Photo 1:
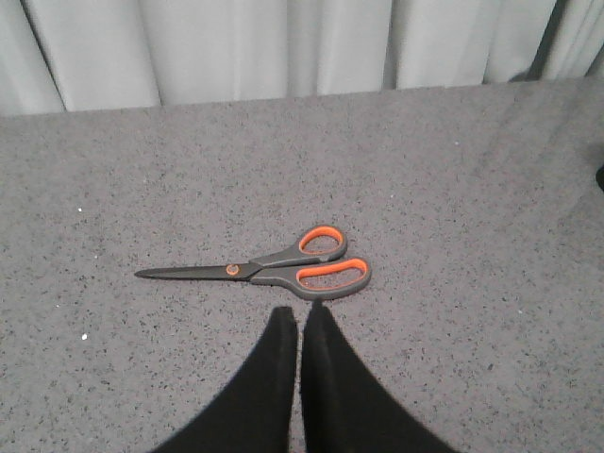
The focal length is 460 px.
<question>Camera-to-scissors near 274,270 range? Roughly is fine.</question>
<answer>I'd say 404 millimeters.</answer>
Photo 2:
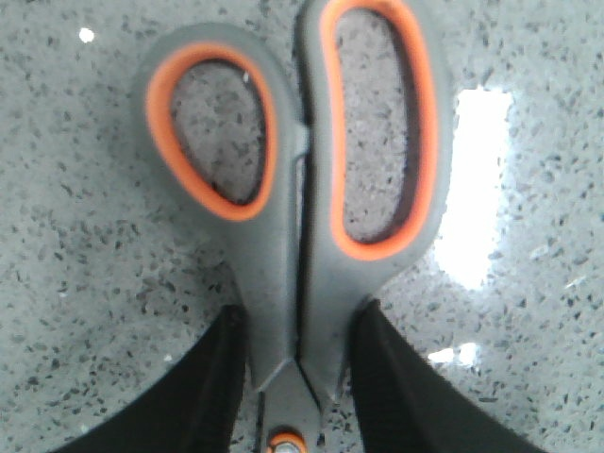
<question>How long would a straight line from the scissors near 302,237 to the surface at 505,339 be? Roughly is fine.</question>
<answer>roughly 61 millimeters</answer>
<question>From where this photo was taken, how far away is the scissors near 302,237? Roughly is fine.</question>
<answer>It's roughly 118 millimeters from the lens.</answer>
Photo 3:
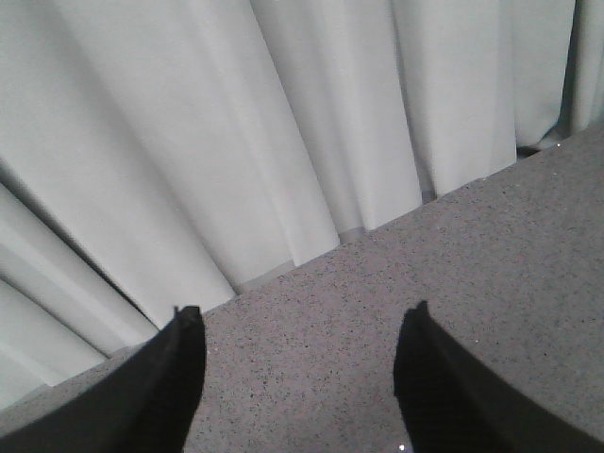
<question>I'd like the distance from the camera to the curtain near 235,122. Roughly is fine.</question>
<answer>Somewhere near 462 millimeters.</answer>
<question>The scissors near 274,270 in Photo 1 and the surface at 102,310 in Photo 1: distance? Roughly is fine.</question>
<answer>Around 142 millimeters.</answer>
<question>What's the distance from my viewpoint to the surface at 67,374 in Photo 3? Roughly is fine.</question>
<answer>The surface at 67,374 in Photo 3 sits about 582 millimeters away.</answer>
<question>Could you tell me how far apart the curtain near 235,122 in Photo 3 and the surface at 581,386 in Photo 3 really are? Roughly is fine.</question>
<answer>The distance is about 430 millimeters.</answer>
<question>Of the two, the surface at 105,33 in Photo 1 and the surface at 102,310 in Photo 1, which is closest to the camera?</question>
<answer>The surface at 102,310 in Photo 1, I think.</answer>
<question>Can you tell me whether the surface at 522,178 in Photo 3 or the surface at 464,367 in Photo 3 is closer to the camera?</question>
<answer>The surface at 464,367 in Photo 3 is closer.</answer>
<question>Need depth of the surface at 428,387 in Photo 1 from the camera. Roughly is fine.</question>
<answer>352 millimeters, roughly.</answer>
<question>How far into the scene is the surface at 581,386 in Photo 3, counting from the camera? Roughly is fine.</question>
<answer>About 464 millimeters.</answer>
